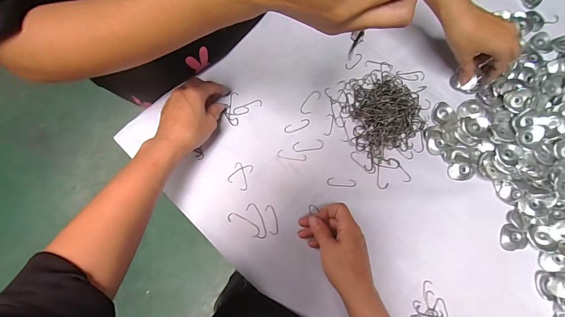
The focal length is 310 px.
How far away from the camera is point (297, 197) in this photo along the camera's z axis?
436mm

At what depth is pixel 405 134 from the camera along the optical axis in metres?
0.455

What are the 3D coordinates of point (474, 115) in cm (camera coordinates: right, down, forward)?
(28.7, -6.5, 46.0)

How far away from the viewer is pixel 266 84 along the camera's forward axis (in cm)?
48.0

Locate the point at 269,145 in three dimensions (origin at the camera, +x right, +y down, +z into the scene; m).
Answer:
(-0.020, -0.019, 0.455)

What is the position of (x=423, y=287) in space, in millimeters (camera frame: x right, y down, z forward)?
(189, 173, 411)

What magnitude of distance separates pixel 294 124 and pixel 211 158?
132 millimetres

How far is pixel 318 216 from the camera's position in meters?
0.396

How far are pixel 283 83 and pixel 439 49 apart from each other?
10.19 inches

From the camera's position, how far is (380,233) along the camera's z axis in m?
0.428

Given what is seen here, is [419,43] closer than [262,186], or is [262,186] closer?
[262,186]

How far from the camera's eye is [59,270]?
246 millimetres

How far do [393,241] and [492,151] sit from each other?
19.4 centimetres

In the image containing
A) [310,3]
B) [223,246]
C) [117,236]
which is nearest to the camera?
[310,3]

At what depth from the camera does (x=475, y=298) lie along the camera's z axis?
41.1 centimetres

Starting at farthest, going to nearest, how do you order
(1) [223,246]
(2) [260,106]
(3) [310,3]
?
(2) [260,106] > (1) [223,246] > (3) [310,3]

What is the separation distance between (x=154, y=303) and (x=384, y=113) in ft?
3.619

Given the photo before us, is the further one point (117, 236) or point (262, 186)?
point (262, 186)

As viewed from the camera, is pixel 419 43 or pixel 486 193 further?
pixel 419 43

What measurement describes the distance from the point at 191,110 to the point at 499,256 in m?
0.454

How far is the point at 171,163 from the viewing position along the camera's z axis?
1.128 feet

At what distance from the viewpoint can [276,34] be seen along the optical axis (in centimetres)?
49.0

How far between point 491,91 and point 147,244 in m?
1.176
